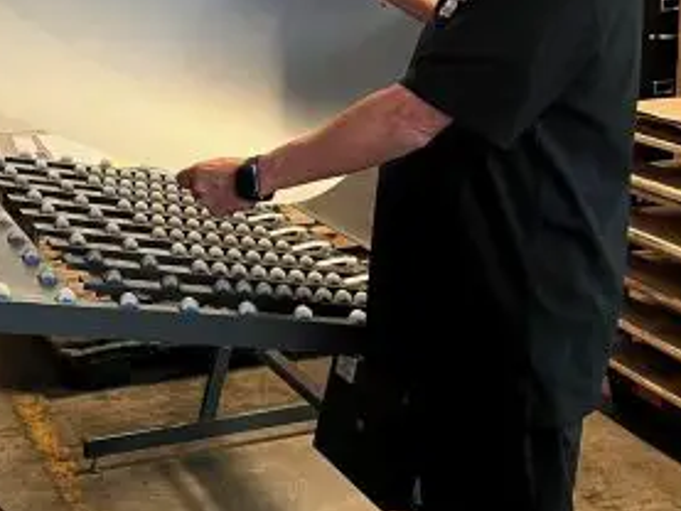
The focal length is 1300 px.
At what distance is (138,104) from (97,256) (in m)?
0.68

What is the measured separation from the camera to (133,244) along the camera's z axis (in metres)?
1.85

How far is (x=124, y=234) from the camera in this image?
6.25 feet

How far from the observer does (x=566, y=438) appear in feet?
5.91

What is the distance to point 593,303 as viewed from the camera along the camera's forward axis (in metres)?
1.75

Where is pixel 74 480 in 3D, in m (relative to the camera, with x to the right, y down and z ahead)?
(-0.60, 0.50, 2.87)

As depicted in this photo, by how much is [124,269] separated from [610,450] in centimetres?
167

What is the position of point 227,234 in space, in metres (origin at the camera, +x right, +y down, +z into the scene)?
(-0.18, -0.03, 2.11)

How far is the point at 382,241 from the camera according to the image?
5.93 feet

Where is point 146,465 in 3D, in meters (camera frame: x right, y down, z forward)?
(-0.45, 0.48, 2.97)

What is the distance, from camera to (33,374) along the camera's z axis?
344cm

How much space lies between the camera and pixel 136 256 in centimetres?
181

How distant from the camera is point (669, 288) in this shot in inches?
117

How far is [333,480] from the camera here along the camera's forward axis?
9.59 ft

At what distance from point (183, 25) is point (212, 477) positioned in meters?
1.06

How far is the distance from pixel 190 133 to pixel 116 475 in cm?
90
